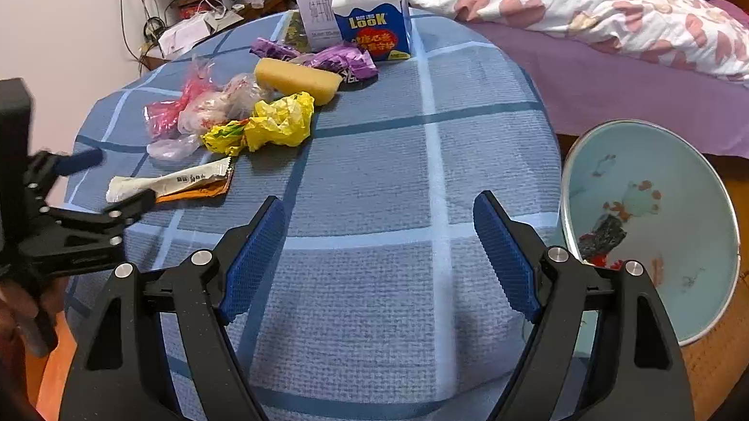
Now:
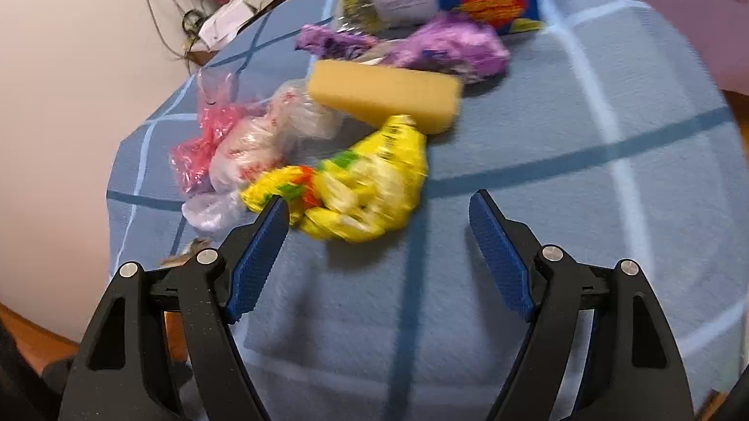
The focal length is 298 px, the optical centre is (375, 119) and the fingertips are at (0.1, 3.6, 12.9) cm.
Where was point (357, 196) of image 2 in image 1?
[278, 115]
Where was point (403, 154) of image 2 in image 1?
[303, 101]
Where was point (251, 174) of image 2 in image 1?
[208, 124]
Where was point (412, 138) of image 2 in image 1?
[308, 97]
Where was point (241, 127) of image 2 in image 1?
[207, 95]
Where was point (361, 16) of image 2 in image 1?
[296, 41]
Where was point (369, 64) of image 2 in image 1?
[292, 63]
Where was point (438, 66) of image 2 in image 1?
[332, 70]
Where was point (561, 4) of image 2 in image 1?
[426, 44]
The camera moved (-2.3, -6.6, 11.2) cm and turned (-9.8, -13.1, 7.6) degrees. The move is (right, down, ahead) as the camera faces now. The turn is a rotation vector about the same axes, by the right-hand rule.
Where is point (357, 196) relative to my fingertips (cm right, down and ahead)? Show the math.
Match in image 1: (278, 115)
Lens distortion: small
Corrected for the turn = (278, 115) rotated by (9.8, 13.1, -7.6) degrees = (345, 73)
Disparity in y = 73 − 196 = -123 px
Pixels from centre = 73 − 119 = -46 px
Depth = (focal length × move down − pixels from centre × move ahead) / disparity = (298 × (-6.6) − (-46) × 11.2) / (-123) = (-1966.8 − (-515.2)) / (-123) = -1451.6 / (-123) = 11.8 cm
Right of the camera = (x − centre x) × depth / focal length = (357 − 375) × 11.8 / 298 = -0.7 cm
Down from the camera = (y − centre y) × depth / focal length = (196 − 119) × 11.8 / 298 = 3.0 cm
From the fingertips = (right, down, depth) − fingertips = (-0.7, 3.0, 11.8) − (0.1, 3.6, 12.9) = (-0.8, -0.6, -1.1) cm
Between the fingers? yes
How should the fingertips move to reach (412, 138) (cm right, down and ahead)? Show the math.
Match in image 1: (308, 97)
Lens distortion: small
Corrected for the turn = (308, 97) rotated by (9.8, 13.1, -7.6) degrees = (371, 50)
Disparity in y = 50 − 138 = -88 px
Pixels from centre = 50 − 119 = -69 px
Depth = (focal length × move down − pixels from centre × move ahead) / disparity = (298 × (-6.6) − (-69) × 11.2) / (-88) = (-1966.8 − (-772.8)) / (-88) = -1194 / (-88) = 13.6 cm
Right of the camera = (x − centre x) × depth / focal length = (412 − 375) × 13.6 / 298 = 1.7 cm
Down from the camera = (y − centre y) × depth / focal length = (138 − 119) × 13.6 / 298 = 0.9 cm
From the fingertips = (right, down, depth) − fingertips = (1.7, 0.9, 13.6) − (0.1, 3.6, 12.9) = (1.6, -2.7, 0.7) cm
Between the fingers? no
